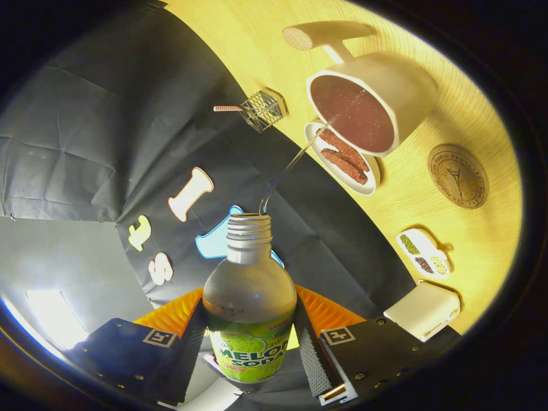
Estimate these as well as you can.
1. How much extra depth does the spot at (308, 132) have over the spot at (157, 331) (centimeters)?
30.5
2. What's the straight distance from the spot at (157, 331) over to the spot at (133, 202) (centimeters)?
120.1
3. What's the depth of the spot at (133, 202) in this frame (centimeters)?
93.1
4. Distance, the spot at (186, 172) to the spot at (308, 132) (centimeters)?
66.3
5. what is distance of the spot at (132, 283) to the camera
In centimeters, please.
89.7
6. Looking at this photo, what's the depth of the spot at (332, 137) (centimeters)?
30.1
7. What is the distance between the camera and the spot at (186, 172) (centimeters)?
81.3
